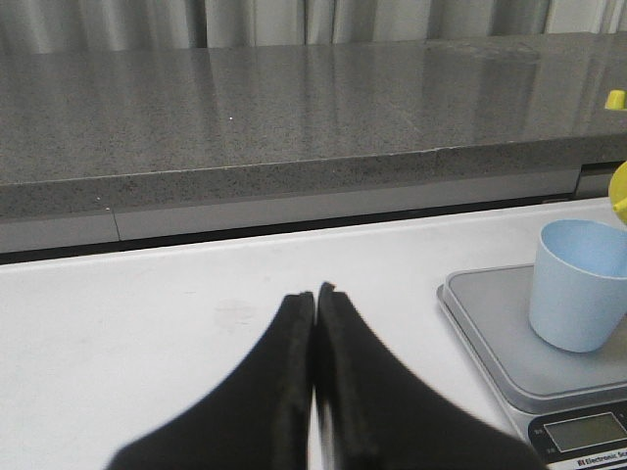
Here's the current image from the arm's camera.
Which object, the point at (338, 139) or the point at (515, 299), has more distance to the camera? point at (338, 139)
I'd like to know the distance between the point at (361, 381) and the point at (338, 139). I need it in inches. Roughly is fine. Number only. 21
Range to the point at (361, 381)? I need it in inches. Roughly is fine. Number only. 3
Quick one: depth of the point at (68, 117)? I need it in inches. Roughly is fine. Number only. 26
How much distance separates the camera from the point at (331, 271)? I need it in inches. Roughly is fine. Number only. 20
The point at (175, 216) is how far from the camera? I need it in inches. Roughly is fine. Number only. 22
